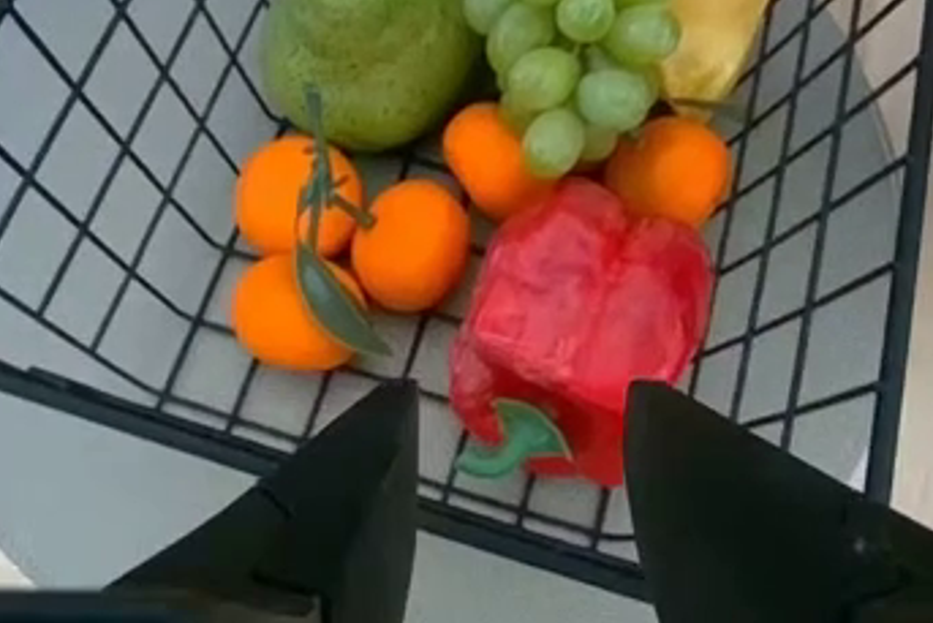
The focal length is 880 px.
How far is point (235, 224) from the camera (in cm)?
33.7
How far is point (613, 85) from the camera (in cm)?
26.5
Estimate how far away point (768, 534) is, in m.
0.067
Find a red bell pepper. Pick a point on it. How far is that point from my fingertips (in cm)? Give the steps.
Where the fingertips would meet: pixel (515, 433), depth ≈ 11.0 cm
Red bell pepper: pixel (594, 287), depth ≈ 25.8 cm
Forward = object depth - fingertip depth = 25.8 - 11.0 = 14.8 cm
Right of the fingertips ≈ 3.7 cm
Down from the fingertips ≈ -1.7 cm
Distance = √(forward² + right² + down²) = √(14.8² + 3.7² + (-1.7)²) = 15.3 cm
